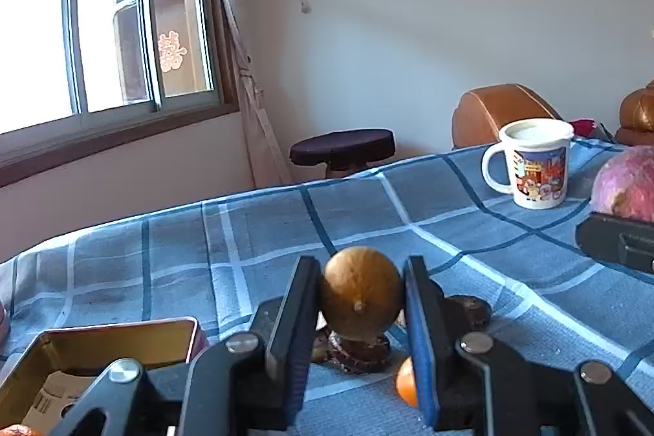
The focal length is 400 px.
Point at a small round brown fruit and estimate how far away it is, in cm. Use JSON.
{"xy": [362, 290], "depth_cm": 10.4}
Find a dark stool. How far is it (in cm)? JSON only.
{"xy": [347, 152], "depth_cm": 216.0}
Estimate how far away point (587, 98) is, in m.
2.340
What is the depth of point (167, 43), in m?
1.911
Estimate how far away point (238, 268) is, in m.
0.394
